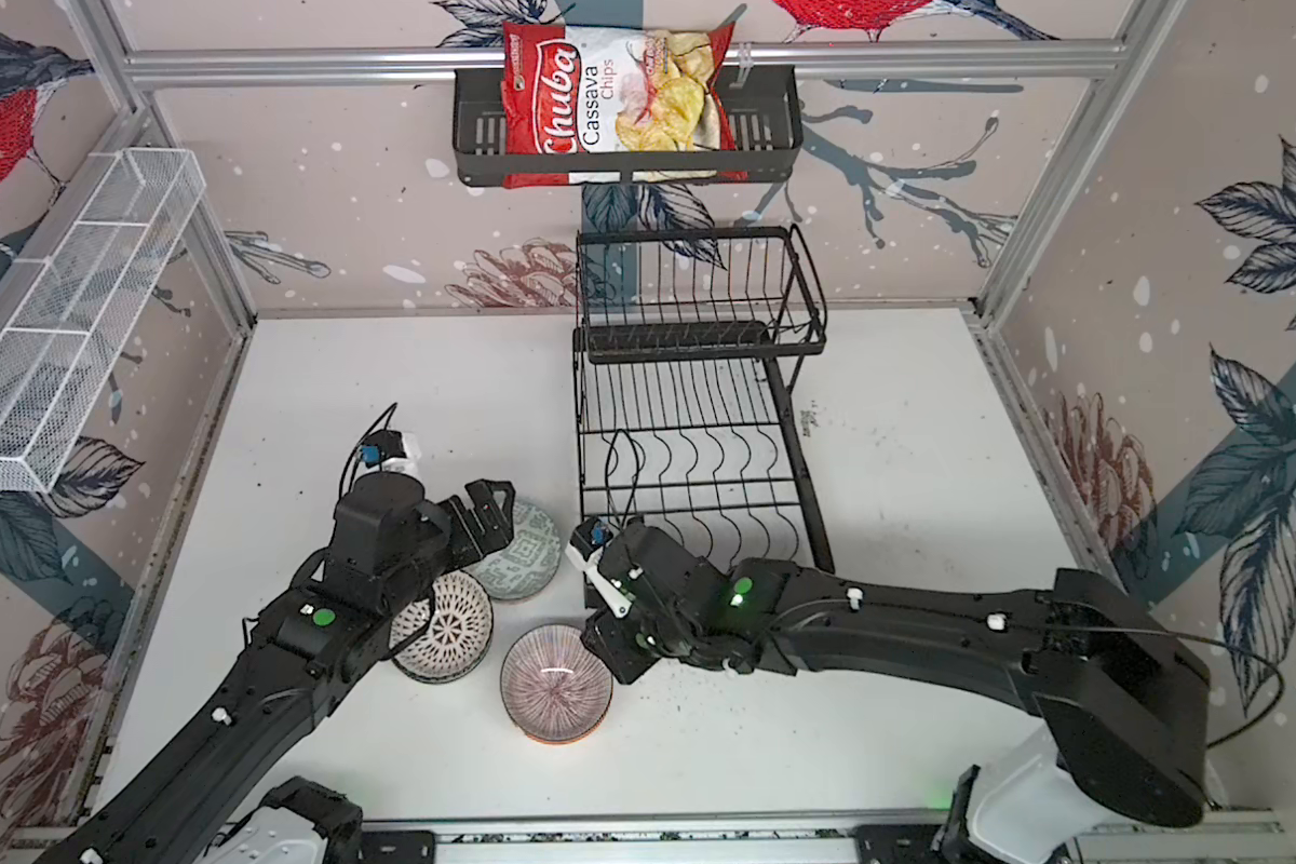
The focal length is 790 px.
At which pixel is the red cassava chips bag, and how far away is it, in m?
(567, 90), 0.883 m
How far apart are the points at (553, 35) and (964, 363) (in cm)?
78.0
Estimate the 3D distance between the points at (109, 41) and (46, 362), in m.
0.40
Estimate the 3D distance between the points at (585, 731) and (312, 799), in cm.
25.9
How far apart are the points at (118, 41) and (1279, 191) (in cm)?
123.2
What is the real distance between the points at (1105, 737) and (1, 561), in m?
0.92
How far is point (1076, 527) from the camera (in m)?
1.03
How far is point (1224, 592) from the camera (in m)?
0.83
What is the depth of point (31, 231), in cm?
80.4
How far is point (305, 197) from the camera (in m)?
1.11
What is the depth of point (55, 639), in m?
0.84
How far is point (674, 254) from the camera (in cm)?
121.8
